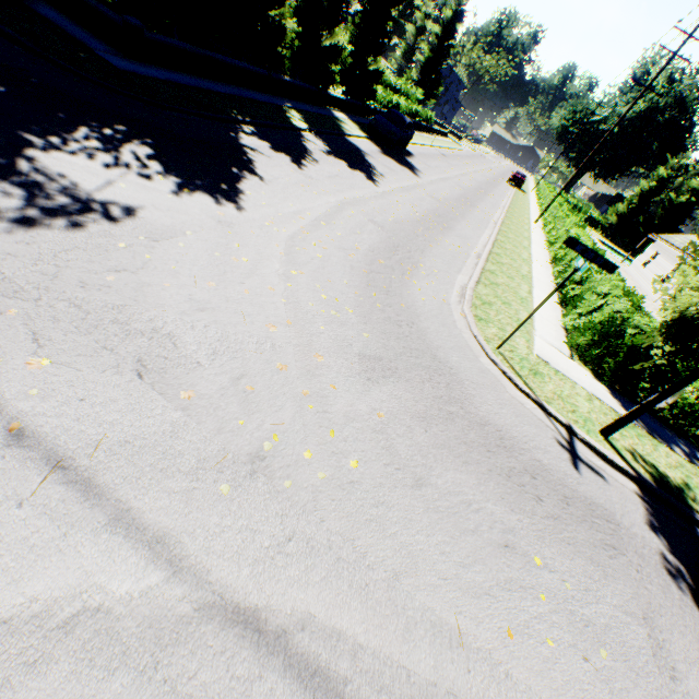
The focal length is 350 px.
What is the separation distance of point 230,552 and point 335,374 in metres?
2.51

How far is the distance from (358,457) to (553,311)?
10.3m

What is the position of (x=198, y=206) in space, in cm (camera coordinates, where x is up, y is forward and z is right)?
(258, 632, -274)

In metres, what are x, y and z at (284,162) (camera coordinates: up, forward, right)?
(5.56, 10.38, -1.93)

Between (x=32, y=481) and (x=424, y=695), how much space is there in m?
3.36

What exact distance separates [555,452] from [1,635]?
21.9 ft

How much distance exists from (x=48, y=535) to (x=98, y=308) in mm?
2385

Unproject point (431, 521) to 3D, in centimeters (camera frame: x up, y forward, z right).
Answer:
(-188, 383, 90)

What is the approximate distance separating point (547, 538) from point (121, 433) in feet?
16.4

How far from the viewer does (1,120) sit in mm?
5504

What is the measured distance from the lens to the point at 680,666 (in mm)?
3961

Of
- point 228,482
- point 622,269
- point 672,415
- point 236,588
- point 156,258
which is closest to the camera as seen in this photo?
point 236,588

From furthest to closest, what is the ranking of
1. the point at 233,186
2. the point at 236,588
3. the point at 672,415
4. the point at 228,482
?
1. the point at 672,415
2. the point at 233,186
3. the point at 228,482
4. the point at 236,588

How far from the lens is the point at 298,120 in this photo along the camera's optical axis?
14773 millimetres

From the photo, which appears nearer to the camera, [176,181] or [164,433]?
[164,433]

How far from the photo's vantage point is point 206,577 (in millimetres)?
2607

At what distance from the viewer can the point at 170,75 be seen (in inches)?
436

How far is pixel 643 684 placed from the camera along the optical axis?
11.8ft

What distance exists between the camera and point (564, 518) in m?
4.84

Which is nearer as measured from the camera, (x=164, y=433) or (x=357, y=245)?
(x=164, y=433)

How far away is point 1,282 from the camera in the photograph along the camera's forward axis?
141 inches

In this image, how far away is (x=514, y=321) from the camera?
9.21 m

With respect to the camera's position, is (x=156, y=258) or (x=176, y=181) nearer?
(x=156, y=258)
